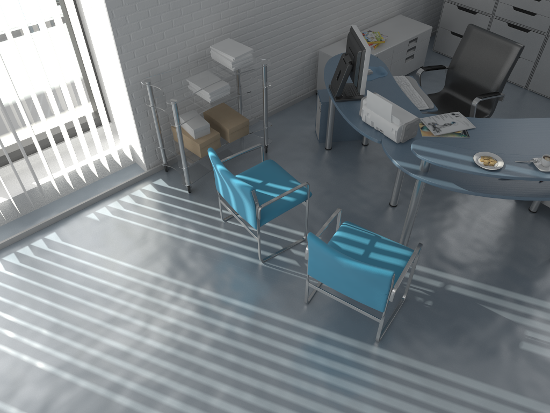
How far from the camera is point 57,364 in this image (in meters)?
2.75

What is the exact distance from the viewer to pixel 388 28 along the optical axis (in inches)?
191

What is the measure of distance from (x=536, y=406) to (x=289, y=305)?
147 cm

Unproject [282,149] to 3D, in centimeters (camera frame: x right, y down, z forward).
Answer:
(7, -50, 419)

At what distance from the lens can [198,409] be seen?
2560 millimetres

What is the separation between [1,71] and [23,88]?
199 millimetres

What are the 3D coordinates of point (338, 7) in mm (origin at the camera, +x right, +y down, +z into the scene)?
(589, -1853, 4448)

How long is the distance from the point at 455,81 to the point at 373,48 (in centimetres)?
90

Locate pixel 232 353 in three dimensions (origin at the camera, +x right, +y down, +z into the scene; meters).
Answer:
(-0.25, 0.86, 2.80)

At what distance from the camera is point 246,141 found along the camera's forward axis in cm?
408

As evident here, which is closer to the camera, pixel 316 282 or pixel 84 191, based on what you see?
pixel 316 282

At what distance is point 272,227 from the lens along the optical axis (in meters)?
3.52

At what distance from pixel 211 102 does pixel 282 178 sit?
789mm

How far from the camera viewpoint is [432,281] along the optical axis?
3161 mm

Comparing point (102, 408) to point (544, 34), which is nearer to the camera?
point (102, 408)

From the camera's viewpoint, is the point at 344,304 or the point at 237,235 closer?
the point at 344,304

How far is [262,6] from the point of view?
3.84 metres

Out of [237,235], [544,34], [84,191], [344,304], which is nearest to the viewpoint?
[344,304]

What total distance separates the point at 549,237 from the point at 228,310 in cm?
236

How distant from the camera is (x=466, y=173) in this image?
278 cm

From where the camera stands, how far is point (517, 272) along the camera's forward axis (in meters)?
3.21

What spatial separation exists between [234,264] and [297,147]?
1.41m

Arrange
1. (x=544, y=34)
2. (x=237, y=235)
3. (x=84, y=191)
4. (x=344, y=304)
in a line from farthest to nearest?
(x=544, y=34) > (x=84, y=191) > (x=237, y=235) > (x=344, y=304)
